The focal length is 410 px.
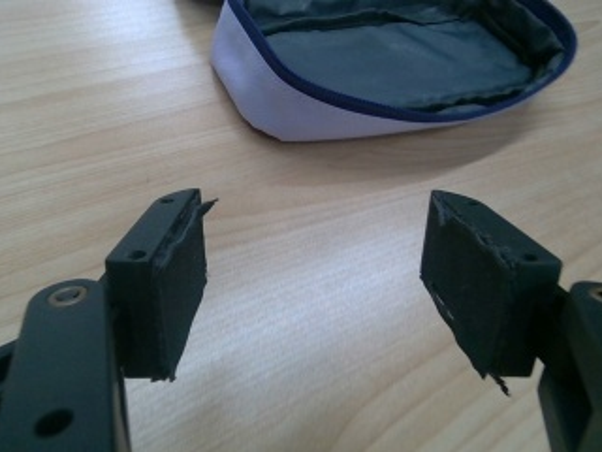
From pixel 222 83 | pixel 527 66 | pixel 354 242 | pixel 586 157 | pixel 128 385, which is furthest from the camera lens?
pixel 527 66

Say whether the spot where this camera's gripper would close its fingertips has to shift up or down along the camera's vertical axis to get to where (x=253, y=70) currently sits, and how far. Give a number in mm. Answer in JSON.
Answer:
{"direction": "up", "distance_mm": 72}

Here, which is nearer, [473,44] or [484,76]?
[484,76]

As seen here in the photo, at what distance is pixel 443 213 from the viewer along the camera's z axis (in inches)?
3.90

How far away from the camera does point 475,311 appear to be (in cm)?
8.7

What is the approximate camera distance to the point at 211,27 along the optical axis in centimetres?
26.8

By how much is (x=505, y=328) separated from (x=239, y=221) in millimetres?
132

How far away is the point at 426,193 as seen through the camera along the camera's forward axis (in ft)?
0.719

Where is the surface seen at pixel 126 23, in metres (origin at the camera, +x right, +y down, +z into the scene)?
(-0.111, -0.129, 0.256)

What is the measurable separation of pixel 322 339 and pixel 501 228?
0.097 m

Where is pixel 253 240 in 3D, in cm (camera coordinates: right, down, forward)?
(-2.2, 0.6, 18.6)

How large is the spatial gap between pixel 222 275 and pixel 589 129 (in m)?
0.262

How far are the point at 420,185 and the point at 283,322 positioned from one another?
10.9cm

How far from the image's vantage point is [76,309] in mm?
68

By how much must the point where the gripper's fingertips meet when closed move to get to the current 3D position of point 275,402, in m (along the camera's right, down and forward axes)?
(-0.011, 0.070, 0.043)

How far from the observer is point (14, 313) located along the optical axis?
5.94 inches

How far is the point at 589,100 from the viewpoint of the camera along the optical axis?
0.294 meters

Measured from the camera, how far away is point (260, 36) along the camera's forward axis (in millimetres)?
194

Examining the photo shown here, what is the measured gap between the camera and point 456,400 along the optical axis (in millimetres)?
162

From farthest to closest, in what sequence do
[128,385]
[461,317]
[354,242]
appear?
[354,242]
[128,385]
[461,317]

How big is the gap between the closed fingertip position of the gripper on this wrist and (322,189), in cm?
10.2

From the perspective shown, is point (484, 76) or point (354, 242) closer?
point (354, 242)

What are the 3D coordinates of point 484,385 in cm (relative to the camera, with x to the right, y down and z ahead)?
(7.5, 6.5, 16.8)

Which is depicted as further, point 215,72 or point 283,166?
point 215,72

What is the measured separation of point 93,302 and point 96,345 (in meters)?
0.012

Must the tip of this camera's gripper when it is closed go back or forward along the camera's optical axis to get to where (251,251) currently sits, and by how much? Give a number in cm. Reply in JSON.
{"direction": "forward", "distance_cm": 7.5}

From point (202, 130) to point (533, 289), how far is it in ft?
0.594
